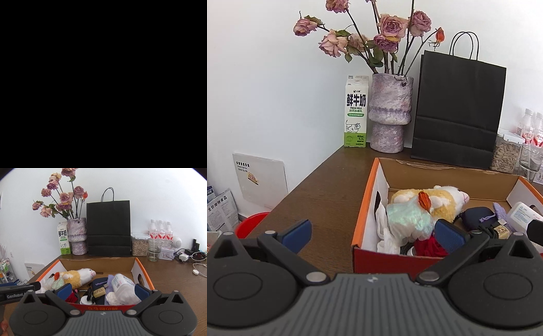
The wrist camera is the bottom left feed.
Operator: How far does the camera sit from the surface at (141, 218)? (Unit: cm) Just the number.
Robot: 54.7
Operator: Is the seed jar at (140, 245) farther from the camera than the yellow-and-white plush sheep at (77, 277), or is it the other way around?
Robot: seed jar
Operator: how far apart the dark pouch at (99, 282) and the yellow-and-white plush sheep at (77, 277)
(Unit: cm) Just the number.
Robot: 6.9
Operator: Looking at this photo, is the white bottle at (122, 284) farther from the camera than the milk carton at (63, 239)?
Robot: No.
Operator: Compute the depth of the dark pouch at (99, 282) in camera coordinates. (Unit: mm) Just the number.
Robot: 295
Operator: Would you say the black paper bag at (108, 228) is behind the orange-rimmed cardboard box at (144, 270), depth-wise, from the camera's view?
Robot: Yes.
